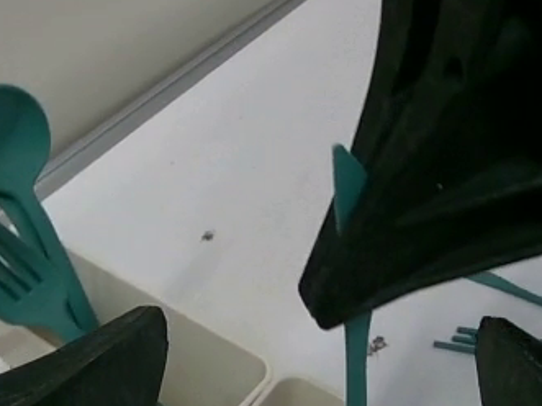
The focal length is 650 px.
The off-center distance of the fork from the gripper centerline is 4.3 inches to the left.
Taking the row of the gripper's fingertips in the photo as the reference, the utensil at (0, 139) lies above it.
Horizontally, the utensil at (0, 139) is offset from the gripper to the left.
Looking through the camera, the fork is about 8.6 inches away.
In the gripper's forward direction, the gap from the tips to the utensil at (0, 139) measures 4.7 inches.
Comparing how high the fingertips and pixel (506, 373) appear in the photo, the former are higher.
